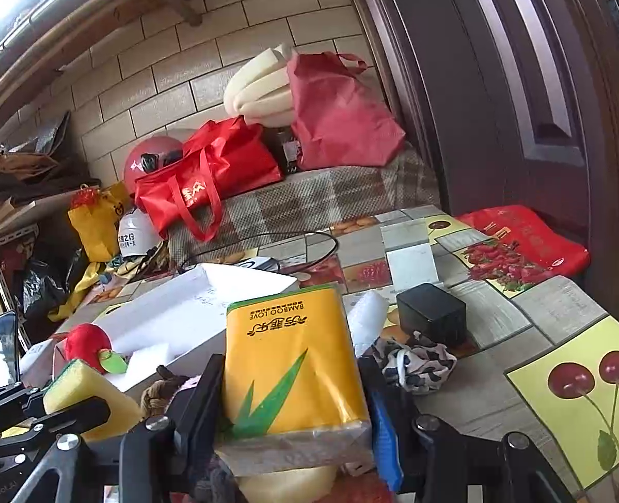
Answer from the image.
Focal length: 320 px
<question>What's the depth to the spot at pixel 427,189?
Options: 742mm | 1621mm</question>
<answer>742mm</answer>
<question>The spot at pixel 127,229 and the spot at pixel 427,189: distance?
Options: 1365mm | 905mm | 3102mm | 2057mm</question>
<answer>905mm</answer>
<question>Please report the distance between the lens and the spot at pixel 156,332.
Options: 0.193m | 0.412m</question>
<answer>0.412m</answer>
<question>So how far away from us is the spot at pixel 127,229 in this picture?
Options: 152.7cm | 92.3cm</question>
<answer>92.3cm</answer>
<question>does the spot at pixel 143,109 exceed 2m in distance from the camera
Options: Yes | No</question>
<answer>No</answer>
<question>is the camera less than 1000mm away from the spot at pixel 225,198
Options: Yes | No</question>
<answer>Yes</answer>
